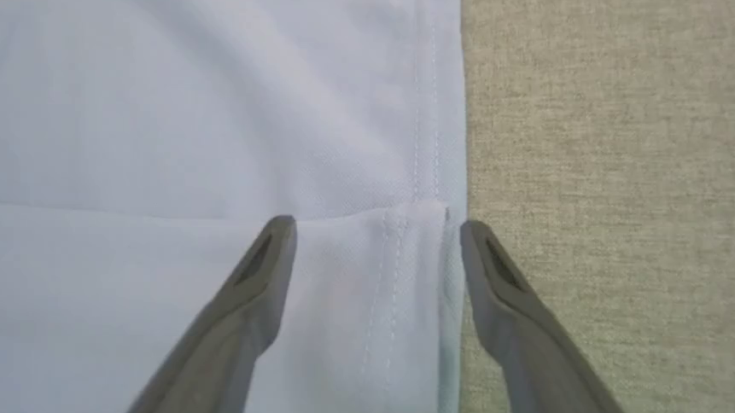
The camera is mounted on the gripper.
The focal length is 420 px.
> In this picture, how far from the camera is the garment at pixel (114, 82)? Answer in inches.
7.3 in.
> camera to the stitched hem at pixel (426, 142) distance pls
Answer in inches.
5.2 in.
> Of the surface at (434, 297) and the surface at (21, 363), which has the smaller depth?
The surface at (434, 297).
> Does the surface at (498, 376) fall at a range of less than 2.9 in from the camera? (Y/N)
N.
